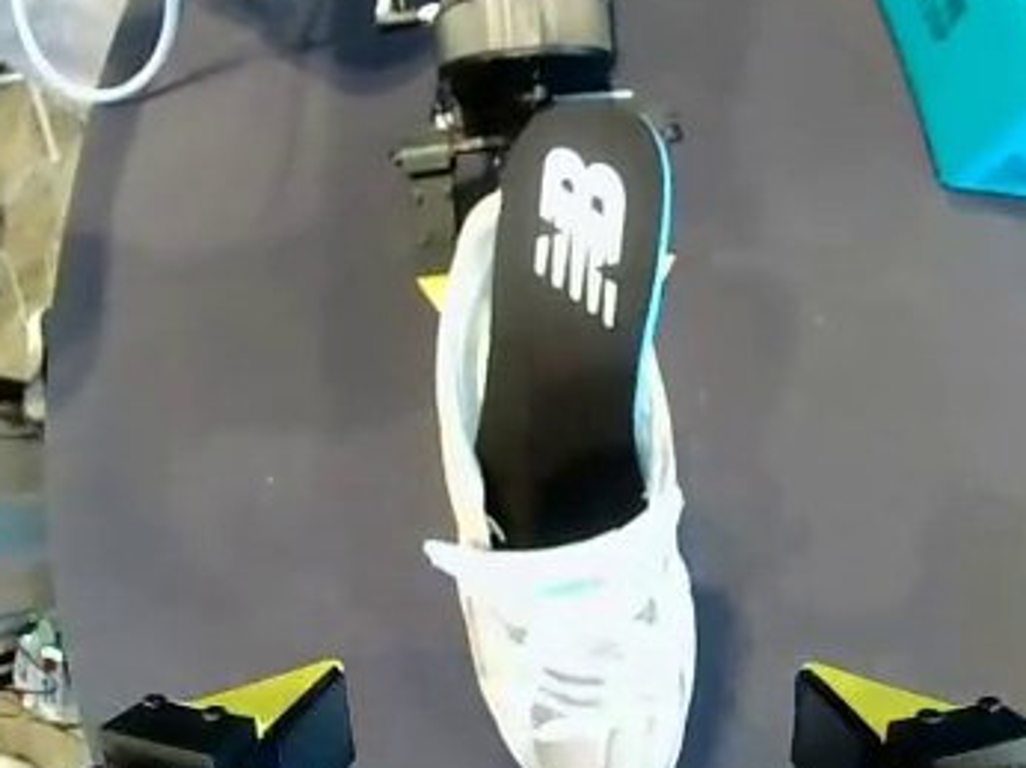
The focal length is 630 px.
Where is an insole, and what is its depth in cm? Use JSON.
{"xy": [582, 176], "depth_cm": 18.7}
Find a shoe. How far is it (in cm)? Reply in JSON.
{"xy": [582, 639], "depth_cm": 21.8}
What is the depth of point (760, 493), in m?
0.319
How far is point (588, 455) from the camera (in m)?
0.206
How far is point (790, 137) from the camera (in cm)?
32.4
